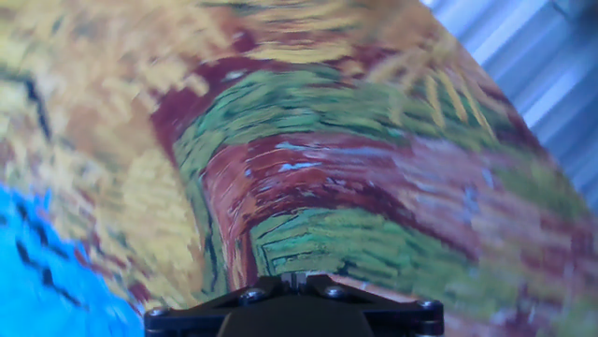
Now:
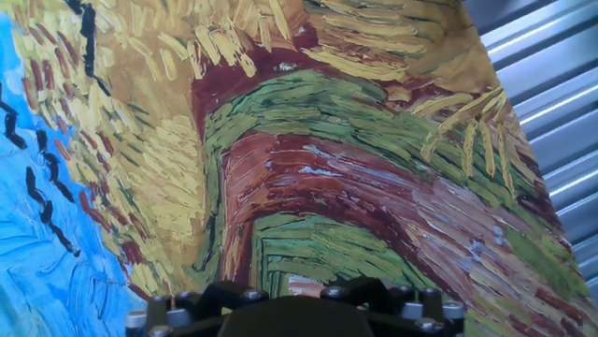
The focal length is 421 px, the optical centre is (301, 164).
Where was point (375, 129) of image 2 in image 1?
[339, 109]
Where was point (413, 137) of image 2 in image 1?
[378, 105]
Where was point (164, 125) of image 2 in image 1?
[136, 164]
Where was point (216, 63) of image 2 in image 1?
[166, 91]
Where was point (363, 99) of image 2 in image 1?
[320, 83]
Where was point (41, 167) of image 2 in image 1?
[29, 236]
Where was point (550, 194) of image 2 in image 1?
[527, 122]
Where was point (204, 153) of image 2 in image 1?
[182, 179]
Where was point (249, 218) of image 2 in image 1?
[244, 230]
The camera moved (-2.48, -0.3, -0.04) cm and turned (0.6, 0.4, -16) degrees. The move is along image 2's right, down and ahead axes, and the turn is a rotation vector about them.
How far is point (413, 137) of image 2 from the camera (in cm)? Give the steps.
Match in image 1: (378, 105)
Lens distortion: small
With the camera's turn undone = (378, 105) rotated by (-0.6, -0.4, 16) degrees = (388, 133)
Shift in x = 388 − 413 = -25 px
Pixels from centre = 388 − 301 = 87 px
Depth = (focal length × move right − pixels from centre × move ahead) / shift = (421 × (-2.48) − 87 × (-0.04)) / (-25) = (-1044.08 − (-3.48)) / (-25) = -1040.6 / (-25) = 41.6 cm
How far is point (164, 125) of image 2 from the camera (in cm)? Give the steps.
Match in image 1: (136, 164)
Lens distortion: small
With the camera's turn undone = (136, 164) rotated by (-0.6, -0.4, 16) degrees = (139, 122)
Shift in x = 139 − 164 = -25 px
Pixels from centre = 139 − 301 = -162 px
Depth = (focal length × move right − pixels from centre × move ahead) / shift = (421 × (-2.48) − (-162) × (-0.04)) / (-25) = (-1044.08 − 6.48) / (-25) = -1050.56 / (-25) = 42.0 cm
